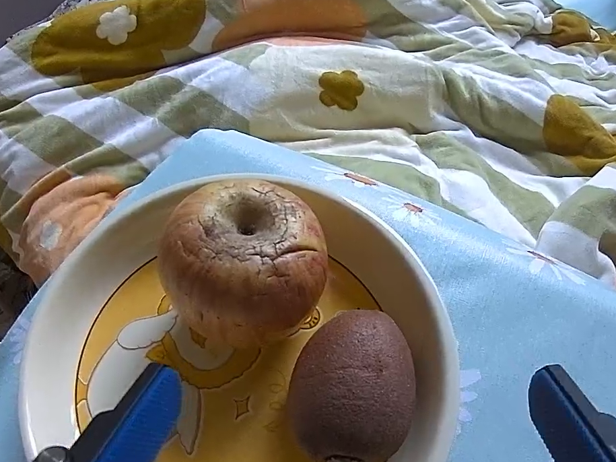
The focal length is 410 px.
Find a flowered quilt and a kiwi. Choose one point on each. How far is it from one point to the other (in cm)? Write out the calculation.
Flowered quilt: at (483, 97), depth ≈ 54.6 cm
Kiwi: at (352, 377), depth ≈ 14.2 cm
Gap in the image plane ≈ 32.8 cm
Depth gap = 54.6 - 14.2 = 40.4 cm
Total distance = √(gap in the image plane² + depth gap²) = √(32.8² + 40.4²) = 52.0 cm
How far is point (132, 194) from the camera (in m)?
0.25
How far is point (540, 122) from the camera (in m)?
0.52
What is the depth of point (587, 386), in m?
0.18
